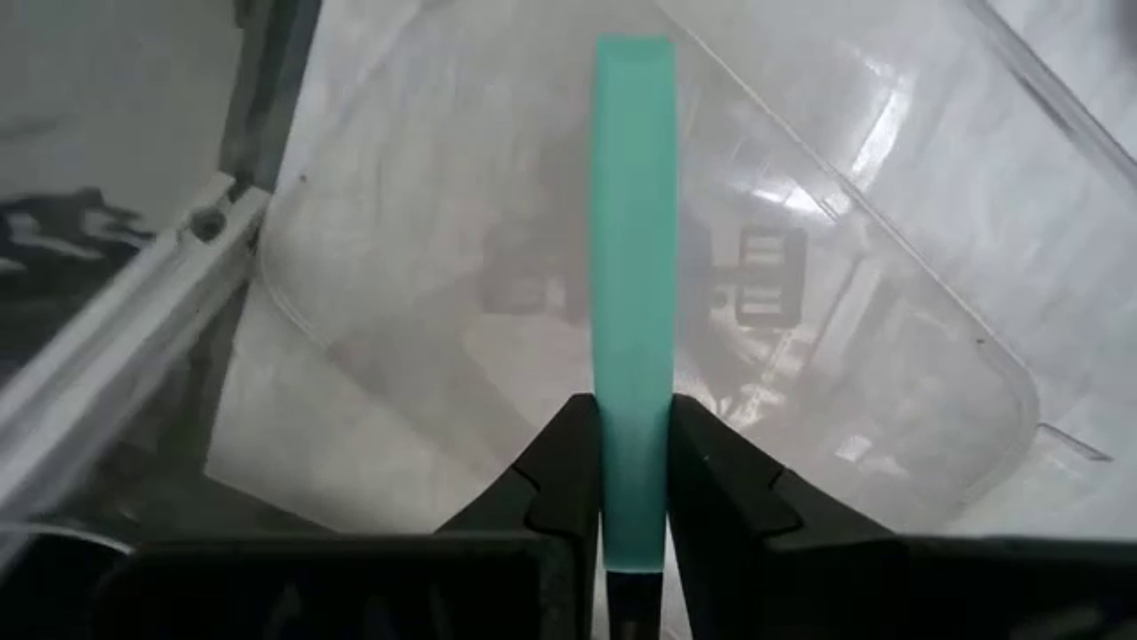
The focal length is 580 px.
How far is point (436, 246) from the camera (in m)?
0.178
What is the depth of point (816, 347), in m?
0.176
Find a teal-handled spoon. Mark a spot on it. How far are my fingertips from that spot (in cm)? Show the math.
Where the fingertips would meet: at (629, 423), depth ≈ 10.9 cm
Teal-handled spoon: at (635, 232), depth ≈ 9.3 cm
Forward = object depth − fingertip depth = 9.3 − 10.9 = -1.6 cm
Right of the fingertips ≈ -0.1 cm
Down from the fingertips ≈ -3.3 cm
Distance = √(forward² + right² + down²) = √((-1.6)² + (-0.1)² + (-3.3)²) = 3.7 cm
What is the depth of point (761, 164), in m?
0.164
